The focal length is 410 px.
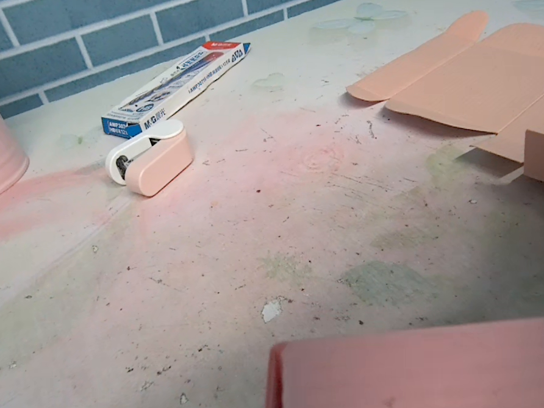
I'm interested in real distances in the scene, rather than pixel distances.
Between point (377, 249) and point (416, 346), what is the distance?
0.568 feet

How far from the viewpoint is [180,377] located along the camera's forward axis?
197mm

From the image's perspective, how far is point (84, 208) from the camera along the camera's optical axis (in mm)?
325

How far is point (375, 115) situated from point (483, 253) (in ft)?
0.57

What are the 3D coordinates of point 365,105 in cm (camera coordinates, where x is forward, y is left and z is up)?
(38.3, -8.5, 8.1)

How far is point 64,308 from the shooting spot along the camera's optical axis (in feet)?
0.81

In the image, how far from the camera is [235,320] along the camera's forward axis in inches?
8.60

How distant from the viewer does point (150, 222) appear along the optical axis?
299 millimetres

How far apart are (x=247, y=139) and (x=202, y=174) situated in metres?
0.06

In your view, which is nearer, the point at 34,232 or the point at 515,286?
the point at 515,286

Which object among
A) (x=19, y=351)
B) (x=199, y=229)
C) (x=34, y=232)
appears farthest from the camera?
(x=34, y=232)

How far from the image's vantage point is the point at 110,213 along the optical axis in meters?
0.32

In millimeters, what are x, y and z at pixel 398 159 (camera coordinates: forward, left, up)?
(310, -95, 29)

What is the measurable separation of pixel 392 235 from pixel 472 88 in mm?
195

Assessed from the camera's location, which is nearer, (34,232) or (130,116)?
(34,232)

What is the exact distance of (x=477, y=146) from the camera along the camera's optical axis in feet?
0.92

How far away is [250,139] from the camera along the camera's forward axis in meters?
0.37

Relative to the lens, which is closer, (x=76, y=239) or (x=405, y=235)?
(x=405, y=235)

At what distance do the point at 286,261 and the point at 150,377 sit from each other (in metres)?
0.10

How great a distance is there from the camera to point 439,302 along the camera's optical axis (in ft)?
0.68

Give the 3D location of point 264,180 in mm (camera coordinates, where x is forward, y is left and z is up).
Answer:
(316, 5, 15)

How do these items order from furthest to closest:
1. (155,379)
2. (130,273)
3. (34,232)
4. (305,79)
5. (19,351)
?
(305,79) → (34,232) → (130,273) → (19,351) → (155,379)

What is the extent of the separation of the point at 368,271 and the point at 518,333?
15.9 centimetres
